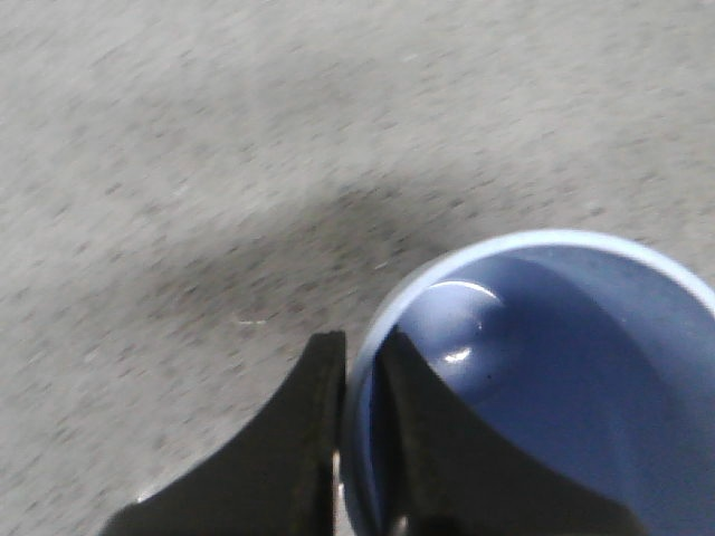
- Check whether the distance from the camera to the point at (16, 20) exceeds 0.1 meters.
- Yes.
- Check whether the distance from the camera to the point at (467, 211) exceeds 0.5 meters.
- No.
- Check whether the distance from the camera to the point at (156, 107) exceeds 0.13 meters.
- Yes.
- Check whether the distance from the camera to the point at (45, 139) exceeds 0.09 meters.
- Yes.
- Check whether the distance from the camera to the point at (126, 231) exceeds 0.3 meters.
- No.
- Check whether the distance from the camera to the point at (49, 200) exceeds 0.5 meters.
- No.
